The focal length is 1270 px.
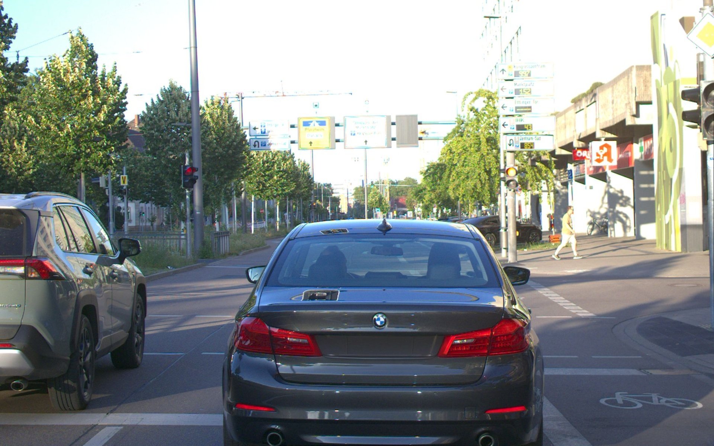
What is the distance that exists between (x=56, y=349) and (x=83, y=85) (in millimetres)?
26106

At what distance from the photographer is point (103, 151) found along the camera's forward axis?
34427 millimetres

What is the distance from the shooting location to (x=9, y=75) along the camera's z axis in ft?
82.8

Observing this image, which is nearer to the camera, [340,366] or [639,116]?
[340,366]

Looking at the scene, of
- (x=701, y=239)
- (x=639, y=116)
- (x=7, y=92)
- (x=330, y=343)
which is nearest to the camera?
(x=330, y=343)

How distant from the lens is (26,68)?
1040 inches

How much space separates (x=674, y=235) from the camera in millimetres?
44317

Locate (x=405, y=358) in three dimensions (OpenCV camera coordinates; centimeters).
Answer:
(26, 72, 659)

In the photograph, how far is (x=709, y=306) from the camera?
2028 centimetres

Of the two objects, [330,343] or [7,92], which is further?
[7,92]

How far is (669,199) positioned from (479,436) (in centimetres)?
3990

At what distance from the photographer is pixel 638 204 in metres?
62.0

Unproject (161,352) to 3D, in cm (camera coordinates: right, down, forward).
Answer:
(-207, 143, 1367)

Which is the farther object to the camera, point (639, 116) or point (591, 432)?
point (639, 116)

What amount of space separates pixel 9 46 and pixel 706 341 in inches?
633

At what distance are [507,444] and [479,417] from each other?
0.69 ft

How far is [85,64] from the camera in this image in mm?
34052

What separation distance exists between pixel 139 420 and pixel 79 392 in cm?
47

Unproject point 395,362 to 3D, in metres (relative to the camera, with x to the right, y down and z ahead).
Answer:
(0.21, 0.74, 6.56)

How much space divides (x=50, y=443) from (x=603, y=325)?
10.2 m

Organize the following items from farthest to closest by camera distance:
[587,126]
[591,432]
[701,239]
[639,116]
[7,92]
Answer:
[587,126] → [639,116] → [701,239] → [7,92] → [591,432]

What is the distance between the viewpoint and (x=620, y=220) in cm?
6205

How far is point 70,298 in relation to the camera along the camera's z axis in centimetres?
909
